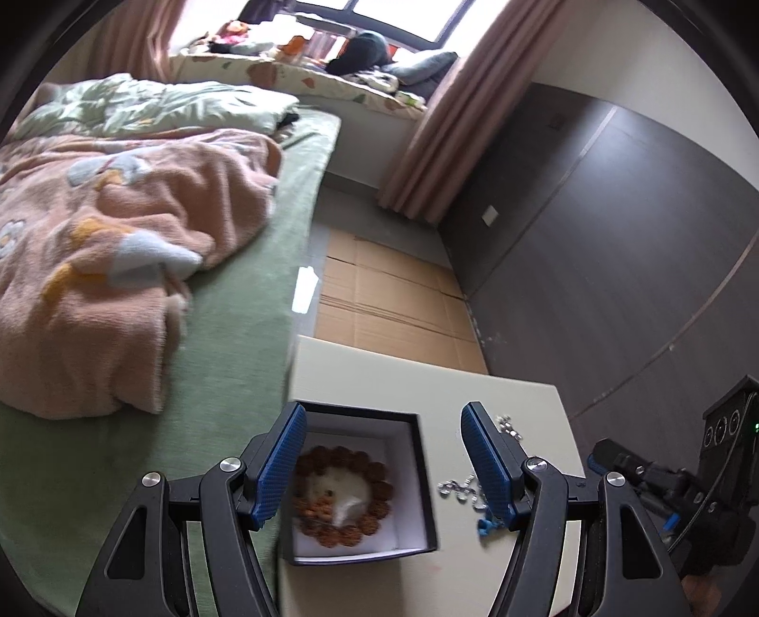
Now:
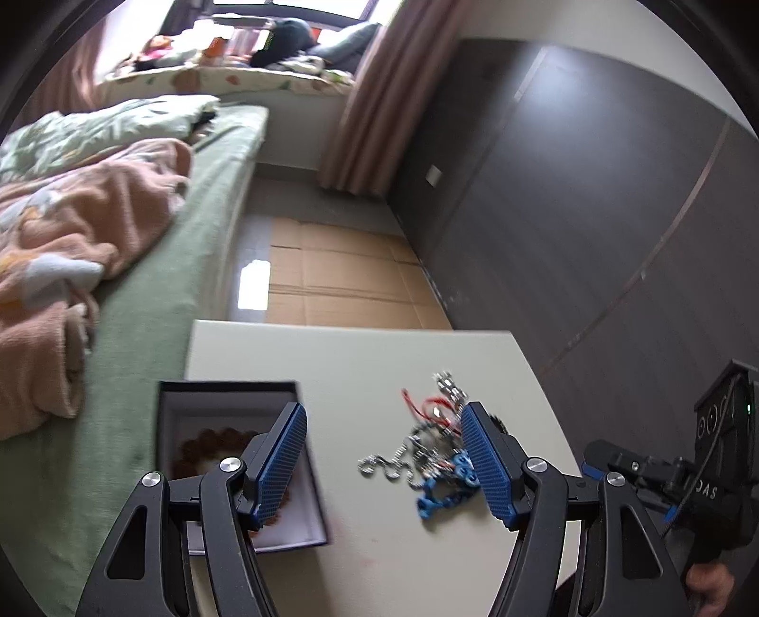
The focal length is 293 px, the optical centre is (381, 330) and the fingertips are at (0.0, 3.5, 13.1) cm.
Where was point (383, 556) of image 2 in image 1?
[448, 565]
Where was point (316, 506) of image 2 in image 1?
[419, 519]
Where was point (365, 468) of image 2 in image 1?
[443, 490]
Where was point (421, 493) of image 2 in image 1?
[482, 515]
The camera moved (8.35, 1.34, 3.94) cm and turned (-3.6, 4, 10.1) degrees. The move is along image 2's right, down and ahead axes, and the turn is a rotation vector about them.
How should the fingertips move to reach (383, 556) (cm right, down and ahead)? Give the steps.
In image 1: (448, 565)
Lens distortion: too large to triangulate
Estimated depth ≈ 18.3 cm
Right of the camera ≈ 0.2 cm
Down from the camera ≈ 18.1 cm
From the fingertips = (right, down, depth) - fingertips = (0.2, 18.1, 18.3) - (0.0, 3.5, 13.1) = (0.2, 14.6, 5.2) cm
Is that point where the fingertips would close? no
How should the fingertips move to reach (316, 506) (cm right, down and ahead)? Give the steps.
In image 1: (419, 519)
Lens distortion: too large to triangulate
Estimated depth ≈ 15.2 cm
Right of the camera ≈ -4.0 cm
Down from the camera ≈ 10.8 cm
From the fingertips = (right, down, depth) - fingertips = (-4.0, 10.8, 15.2) - (0.0, 3.5, 13.1) = (-4.0, 7.3, 2.1) cm
Is that point where the fingertips would close? no
